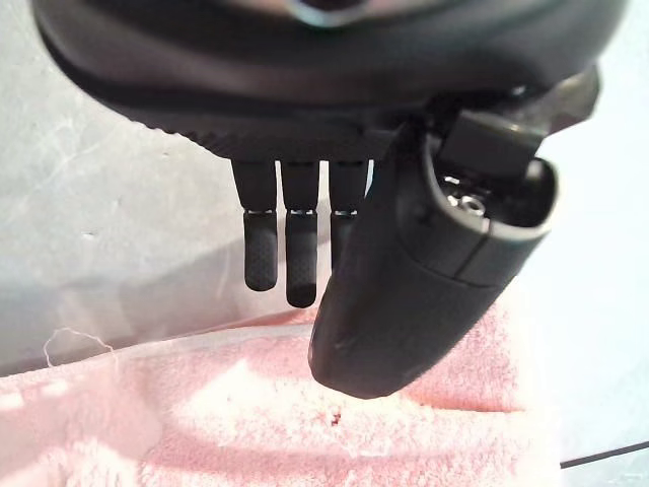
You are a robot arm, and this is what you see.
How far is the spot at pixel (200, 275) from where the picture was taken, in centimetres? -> Roughly 19.4cm
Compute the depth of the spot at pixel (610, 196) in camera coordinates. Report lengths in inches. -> Roughly 7.4in
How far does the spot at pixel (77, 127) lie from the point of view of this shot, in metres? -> Roughly 0.181m
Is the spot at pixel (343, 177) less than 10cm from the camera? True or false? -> False
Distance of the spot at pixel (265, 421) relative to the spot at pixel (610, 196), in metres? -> Roughly 0.239m
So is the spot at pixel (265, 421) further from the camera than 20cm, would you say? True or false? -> False
